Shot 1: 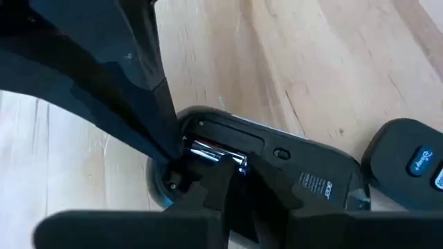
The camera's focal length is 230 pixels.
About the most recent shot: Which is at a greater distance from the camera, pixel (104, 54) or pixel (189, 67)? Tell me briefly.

Pixel (189, 67), by depth.

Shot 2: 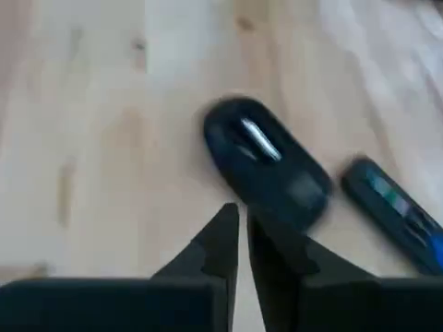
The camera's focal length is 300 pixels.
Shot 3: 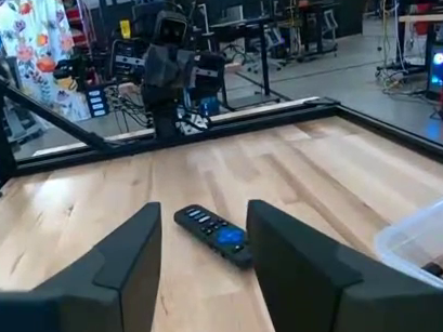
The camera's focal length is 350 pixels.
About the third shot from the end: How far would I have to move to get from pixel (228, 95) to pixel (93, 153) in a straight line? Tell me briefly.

They're about 0.081 m apart.

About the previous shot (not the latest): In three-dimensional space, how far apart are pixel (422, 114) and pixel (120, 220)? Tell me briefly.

approx 0.334 m

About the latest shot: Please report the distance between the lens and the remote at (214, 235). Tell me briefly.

The remote at (214, 235) sits about 0.389 m away.

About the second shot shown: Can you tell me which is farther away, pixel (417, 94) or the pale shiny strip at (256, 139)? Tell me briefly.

I'd go with pixel (417, 94).

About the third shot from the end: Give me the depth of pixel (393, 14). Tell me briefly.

It's 0.110 m away.

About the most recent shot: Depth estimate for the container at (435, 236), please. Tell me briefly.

The depth is 0.364 m.

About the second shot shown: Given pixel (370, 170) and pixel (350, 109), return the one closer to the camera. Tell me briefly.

Pixel (370, 170) is closer.

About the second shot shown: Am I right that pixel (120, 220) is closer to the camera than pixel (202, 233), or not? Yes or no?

No.

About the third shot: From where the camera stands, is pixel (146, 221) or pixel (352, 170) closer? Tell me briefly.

It looks like pixel (146, 221) is nearer.

